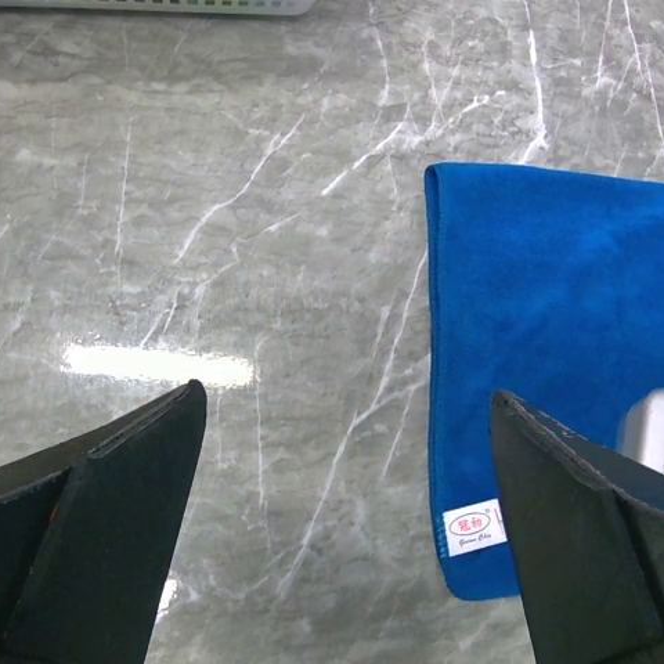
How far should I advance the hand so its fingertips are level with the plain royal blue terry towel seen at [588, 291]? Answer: 188 millimetres
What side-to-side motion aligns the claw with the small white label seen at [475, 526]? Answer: 72 millimetres right
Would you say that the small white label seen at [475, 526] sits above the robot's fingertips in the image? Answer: no
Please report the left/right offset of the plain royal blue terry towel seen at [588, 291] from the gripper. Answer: 160 millimetres right
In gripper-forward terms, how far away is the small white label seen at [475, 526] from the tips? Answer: 41 millimetres
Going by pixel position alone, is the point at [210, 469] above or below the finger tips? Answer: below
